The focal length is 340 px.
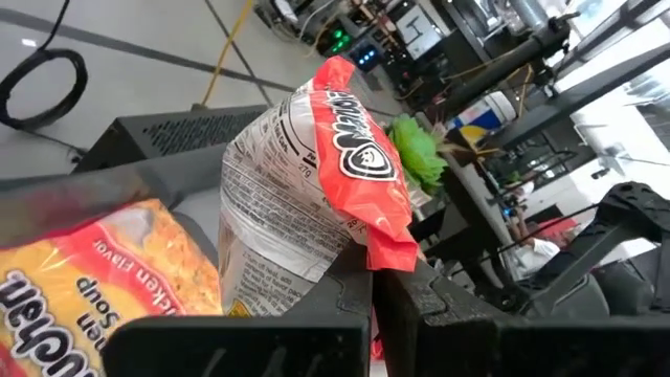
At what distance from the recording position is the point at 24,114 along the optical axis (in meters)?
1.07

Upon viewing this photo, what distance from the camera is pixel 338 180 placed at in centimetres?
8.8

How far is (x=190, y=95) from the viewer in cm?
192.4

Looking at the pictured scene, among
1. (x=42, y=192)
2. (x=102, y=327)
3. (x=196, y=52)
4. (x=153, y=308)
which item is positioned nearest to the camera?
(x=42, y=192)

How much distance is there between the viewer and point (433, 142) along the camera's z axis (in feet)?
1.54

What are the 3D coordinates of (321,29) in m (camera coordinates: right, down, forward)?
(-0.186, -1.893, 3.954)

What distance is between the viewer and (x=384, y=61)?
431.3 cm

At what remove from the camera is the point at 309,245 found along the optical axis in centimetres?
10.7

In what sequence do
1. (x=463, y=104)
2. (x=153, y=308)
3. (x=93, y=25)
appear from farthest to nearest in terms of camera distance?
(x=93, y=25) → (x=463, y=104) → (x=153, y=308)

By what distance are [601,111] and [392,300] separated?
186.63 inches

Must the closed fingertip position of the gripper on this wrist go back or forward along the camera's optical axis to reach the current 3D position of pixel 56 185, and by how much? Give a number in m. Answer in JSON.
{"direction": "forward", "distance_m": 0.022}

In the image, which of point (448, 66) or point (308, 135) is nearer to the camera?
point (308, 135)

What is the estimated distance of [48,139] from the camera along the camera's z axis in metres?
1.12

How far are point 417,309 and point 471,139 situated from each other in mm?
1102

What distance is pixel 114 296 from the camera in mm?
165

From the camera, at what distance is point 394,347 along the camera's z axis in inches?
2.93

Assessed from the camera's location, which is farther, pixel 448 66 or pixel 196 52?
pixel 448 66

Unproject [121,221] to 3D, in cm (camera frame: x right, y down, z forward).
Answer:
(-11.8, 1.6, 18.5)

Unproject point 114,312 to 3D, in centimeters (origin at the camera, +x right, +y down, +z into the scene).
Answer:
(-10.8, 5.8, 16.2)

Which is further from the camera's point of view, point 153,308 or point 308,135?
point 153,308

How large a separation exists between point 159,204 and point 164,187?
0.02m

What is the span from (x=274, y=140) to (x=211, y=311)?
0.474ft

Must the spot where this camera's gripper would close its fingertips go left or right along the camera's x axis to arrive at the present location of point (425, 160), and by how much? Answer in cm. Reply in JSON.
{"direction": "right", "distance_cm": 10.5}

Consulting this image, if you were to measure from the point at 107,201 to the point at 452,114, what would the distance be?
3.077 ft

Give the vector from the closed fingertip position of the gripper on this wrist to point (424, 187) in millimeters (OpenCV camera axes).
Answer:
(108, -24, 352)

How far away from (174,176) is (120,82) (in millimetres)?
1688

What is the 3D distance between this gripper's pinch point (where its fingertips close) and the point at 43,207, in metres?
0.13
